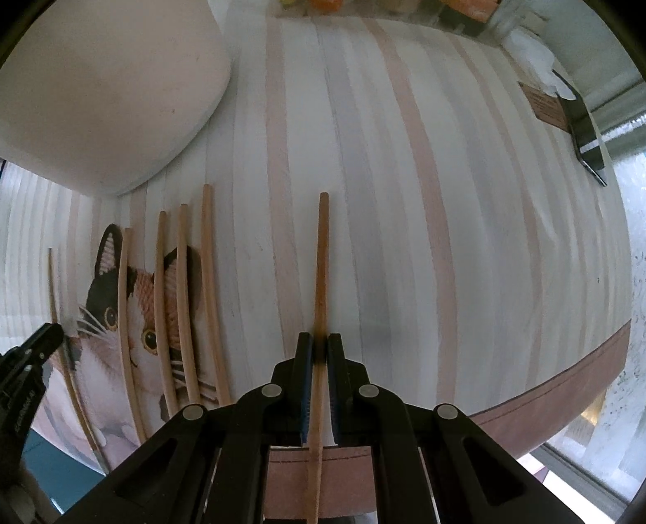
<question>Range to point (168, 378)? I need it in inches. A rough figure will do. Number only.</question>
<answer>4</answer>
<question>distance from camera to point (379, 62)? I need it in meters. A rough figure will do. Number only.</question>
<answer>0.13</answer>
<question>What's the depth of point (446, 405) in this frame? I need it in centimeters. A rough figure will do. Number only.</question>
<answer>6</answer>
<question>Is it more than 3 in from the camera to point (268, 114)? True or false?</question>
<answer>true</answer>
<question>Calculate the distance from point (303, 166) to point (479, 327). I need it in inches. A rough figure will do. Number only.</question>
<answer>5</answer>
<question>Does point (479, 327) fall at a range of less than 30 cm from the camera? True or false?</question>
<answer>true</answer>
